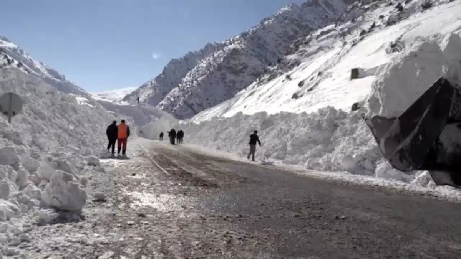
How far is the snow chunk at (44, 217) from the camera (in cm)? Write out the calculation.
Opposite edges: (33, 219), (57, 213)
Real span ≈ 37.0 cm
Span in pixels = sqrt((57 - 33)^2 + (219 - 213)^2) = 25 px
Focal length ≈ 340 px
Distance from the camera = focal length * real span / span in pixels = 340 * 37.0 / 25 = 503.2 cm
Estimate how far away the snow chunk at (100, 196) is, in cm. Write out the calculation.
Opposite edges: (92, 196), (106, 196)
Real span ≈ 26.2 cm
Span in pixels = 106 - 92 = 14 px
Distance from the camera = focal length * real span / span in pixels = 340 * 26.2 / 14 = 636.3 cm
